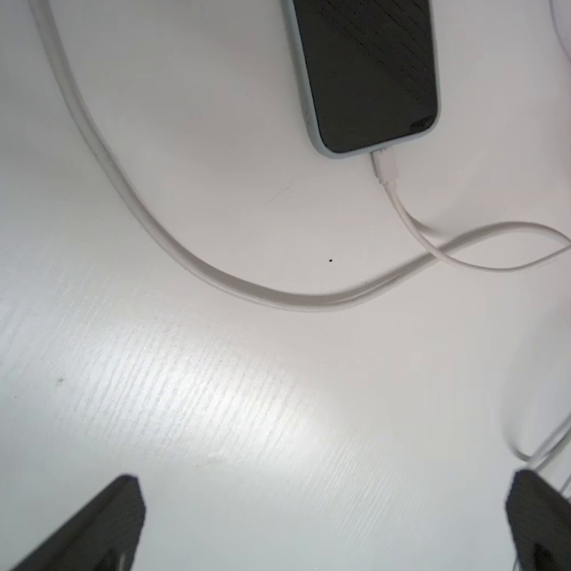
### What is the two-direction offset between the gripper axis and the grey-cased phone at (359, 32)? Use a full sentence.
The alignment correction needed for the grey-cased phone at (359, 32) in the gripper's own frame is 1.4 cm to the right and 9.8 cm up.

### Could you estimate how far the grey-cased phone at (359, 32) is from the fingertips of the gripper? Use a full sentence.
The grey-cased phone at (359, 32) sits 17.7 cm from the gripper's fingertips.

